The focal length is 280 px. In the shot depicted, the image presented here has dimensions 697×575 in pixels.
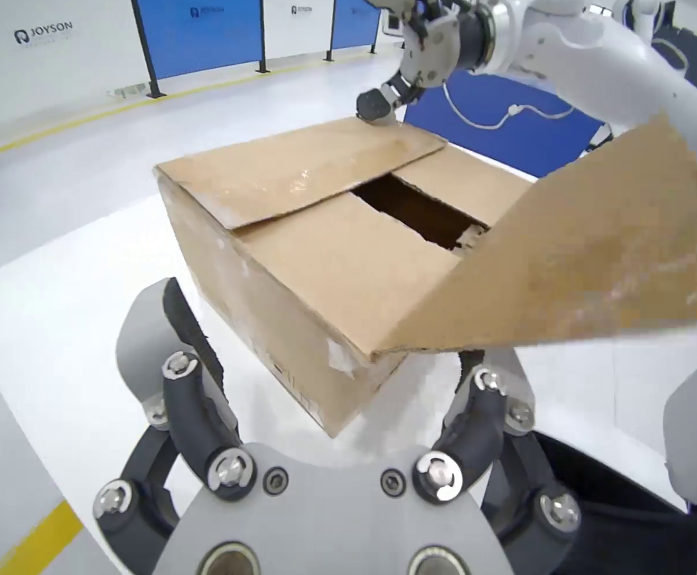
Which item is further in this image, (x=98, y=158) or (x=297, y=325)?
(x=98, y=158)

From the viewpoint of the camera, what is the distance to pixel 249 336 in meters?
0.262

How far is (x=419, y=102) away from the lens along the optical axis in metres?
1.042

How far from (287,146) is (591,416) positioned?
1.454 ft

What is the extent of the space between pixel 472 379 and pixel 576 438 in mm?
318

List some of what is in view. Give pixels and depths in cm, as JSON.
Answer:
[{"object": "box", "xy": [295, 254], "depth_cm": 17.0}]

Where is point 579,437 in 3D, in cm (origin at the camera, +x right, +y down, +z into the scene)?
(24.7, 16.0, 29.3)

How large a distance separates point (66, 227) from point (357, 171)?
1.649 meters

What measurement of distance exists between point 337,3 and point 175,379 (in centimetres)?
554.1

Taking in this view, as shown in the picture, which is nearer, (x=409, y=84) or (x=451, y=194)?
(x=451, y=194)

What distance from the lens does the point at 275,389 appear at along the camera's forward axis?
0.883 ft

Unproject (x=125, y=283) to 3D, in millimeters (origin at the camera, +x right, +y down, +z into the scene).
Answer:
(-274, -5, 319)

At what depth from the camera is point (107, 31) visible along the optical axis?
1793 mm

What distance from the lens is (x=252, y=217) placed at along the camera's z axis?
18.2 cm

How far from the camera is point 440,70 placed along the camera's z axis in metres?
0.320

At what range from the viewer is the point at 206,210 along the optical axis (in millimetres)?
182

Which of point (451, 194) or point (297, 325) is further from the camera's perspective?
point (451, 194)

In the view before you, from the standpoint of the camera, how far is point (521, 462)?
0.252ft
